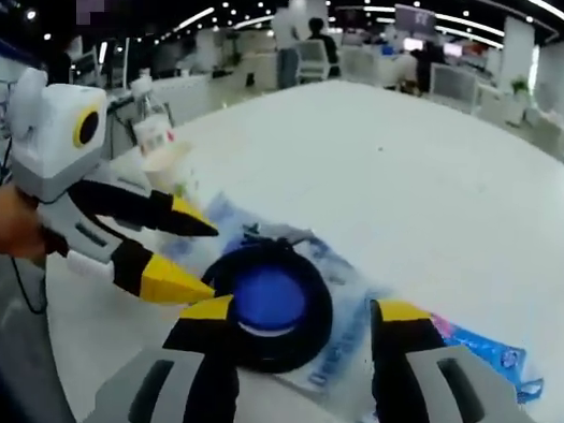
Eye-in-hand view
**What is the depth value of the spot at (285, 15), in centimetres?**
about 247.8 cm

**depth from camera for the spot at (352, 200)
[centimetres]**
about 27.5 cm

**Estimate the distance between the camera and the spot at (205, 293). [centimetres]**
about 13.0 cm

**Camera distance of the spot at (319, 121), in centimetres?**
about 49.4 cm

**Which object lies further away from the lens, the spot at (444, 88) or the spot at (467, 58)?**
the spot at (467, 58)

